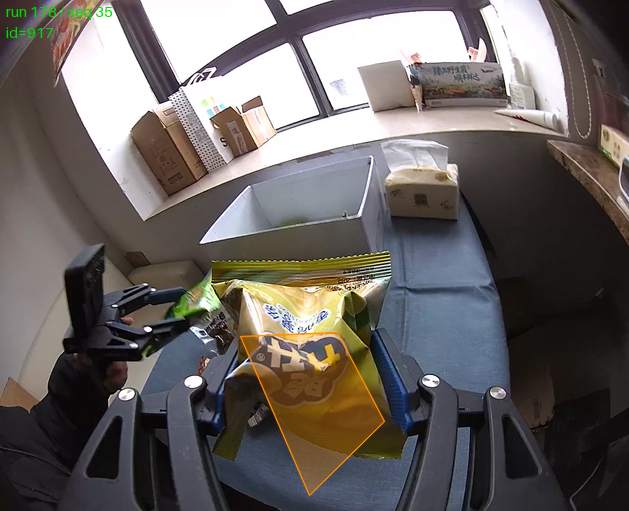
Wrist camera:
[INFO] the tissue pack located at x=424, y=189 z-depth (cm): 36.4
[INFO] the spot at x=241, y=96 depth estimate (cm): 90.7
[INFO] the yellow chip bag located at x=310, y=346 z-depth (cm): 8.4
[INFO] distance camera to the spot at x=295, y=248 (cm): 33.9
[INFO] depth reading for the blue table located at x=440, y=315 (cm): 27.2
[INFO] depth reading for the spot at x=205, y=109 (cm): 75.1
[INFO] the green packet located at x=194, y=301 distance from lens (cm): 24.6
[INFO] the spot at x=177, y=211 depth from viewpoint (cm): 76.1
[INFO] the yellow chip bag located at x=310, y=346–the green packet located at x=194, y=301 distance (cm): 20.6
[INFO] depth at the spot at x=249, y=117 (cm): 79.3
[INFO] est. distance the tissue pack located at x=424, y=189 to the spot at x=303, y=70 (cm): 83.0
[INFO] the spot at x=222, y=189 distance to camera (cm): 64.6
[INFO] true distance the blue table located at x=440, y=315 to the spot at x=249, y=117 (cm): 93.8
